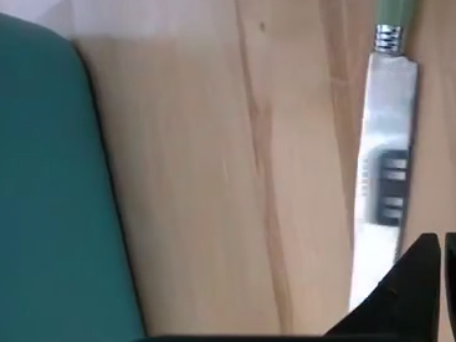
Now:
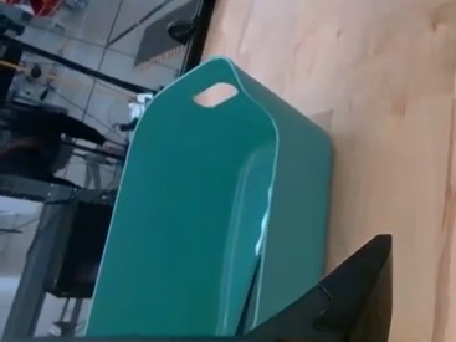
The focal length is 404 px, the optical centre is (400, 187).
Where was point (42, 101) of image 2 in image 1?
out of view
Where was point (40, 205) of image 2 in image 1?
out of view
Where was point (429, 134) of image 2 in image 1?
[207, 14]
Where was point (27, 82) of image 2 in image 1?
out of view
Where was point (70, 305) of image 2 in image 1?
out of view
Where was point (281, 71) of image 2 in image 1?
out of view
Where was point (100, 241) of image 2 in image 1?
out of view
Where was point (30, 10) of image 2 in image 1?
out of view
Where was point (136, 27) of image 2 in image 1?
out of view
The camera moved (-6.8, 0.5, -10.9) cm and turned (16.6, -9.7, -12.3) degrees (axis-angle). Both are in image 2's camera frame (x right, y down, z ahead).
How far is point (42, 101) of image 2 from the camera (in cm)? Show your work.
In image 1: out of view, so can't triangulate
Depth ≈ 278.1 cm
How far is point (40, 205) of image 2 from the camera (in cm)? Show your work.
In image 1: out of view, so can't triangulate
Depth ≈ 235.7 cm
